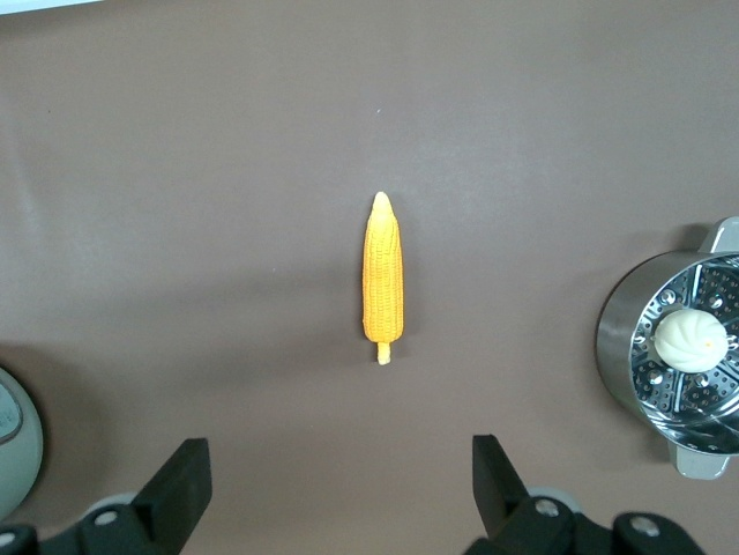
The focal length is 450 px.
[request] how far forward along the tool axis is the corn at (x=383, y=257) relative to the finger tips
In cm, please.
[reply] approx. 37.1 centimetres
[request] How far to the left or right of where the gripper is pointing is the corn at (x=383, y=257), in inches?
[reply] right 1.1 inches
